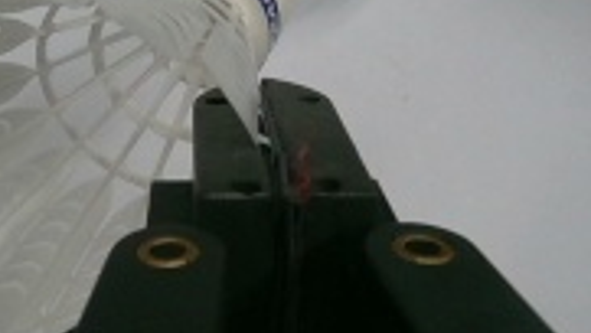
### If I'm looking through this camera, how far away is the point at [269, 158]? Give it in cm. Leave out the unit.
9.8

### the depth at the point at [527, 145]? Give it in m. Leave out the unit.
0.254

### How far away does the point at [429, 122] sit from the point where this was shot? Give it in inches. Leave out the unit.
9.7

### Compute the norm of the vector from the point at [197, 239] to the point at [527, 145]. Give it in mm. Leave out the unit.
199

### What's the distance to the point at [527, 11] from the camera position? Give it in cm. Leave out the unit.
27.8

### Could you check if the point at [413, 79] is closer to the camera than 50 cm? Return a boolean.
true

